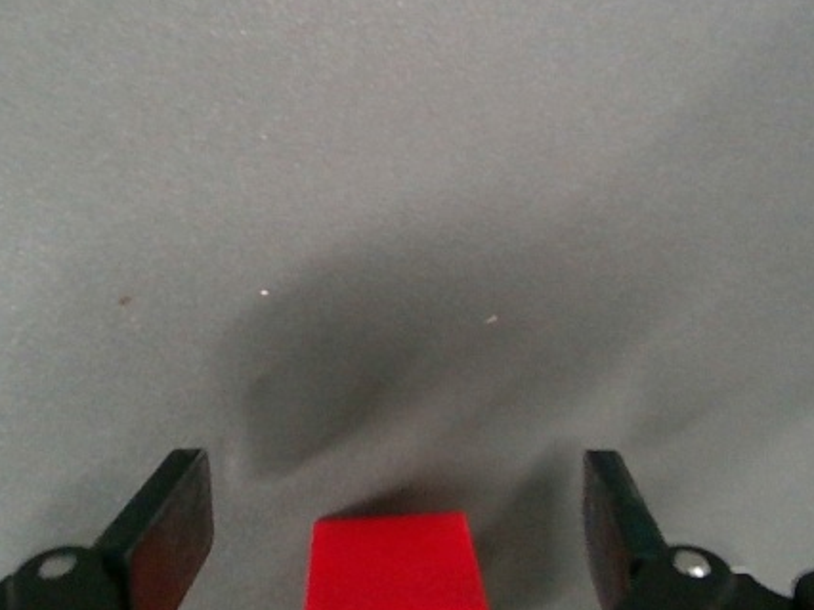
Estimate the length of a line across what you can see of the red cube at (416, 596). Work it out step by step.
Real size ≈ 3.3 cm
Opposite edges: (306, 596), (486, 596)
Size in the image = 486 - 306 = 180 px
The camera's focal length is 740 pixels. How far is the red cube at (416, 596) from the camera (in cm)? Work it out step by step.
Depth = focal length * real size / size in the image = 740 * 3.3 / 180 = 13.6 cm
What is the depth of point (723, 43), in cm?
15.0
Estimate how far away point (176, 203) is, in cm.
14.5
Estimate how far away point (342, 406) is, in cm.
15.5
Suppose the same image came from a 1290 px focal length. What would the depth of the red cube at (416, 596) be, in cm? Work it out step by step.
Depth = focal length * real size / size in the image = 1290 * 3.3 / 180 = 23.6 cm
